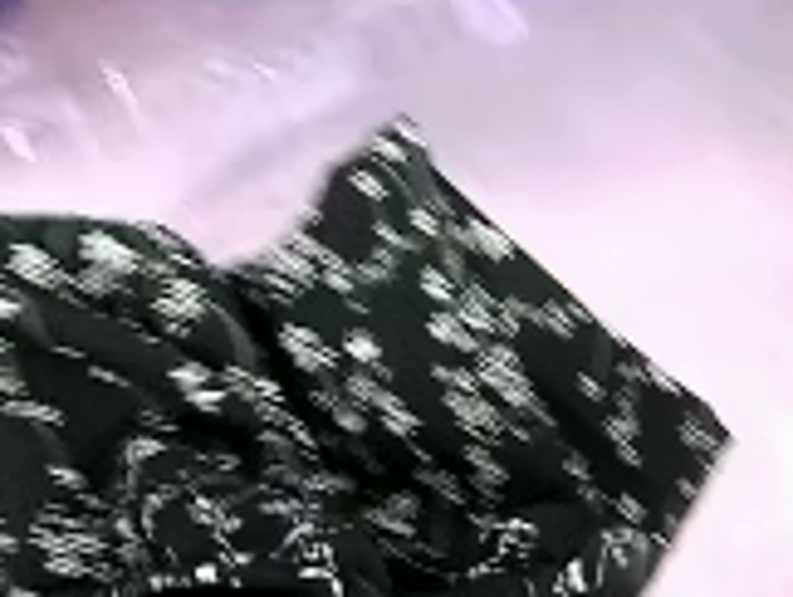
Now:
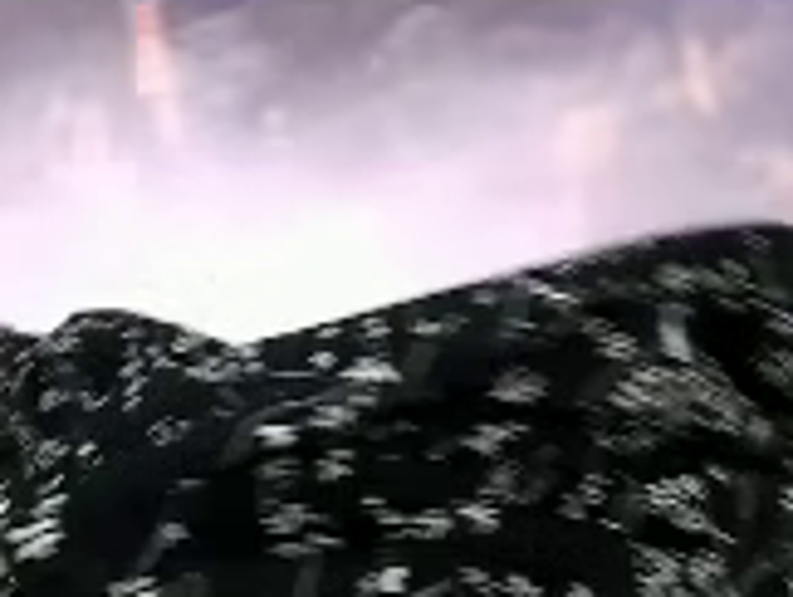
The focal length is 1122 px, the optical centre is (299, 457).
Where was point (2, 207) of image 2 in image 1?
out of view
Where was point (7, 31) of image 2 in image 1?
out of view
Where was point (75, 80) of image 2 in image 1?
out of view
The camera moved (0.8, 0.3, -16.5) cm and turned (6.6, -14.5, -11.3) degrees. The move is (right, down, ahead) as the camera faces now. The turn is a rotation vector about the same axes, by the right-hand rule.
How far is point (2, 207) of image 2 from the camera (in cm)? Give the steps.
Same point in image 1: out of view, so can't triangulate
Depth: about 63.8 cm
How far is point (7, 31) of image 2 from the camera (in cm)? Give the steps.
Same point in image 1: out of view, so can't triangulate
Depth: about 66.8 cm
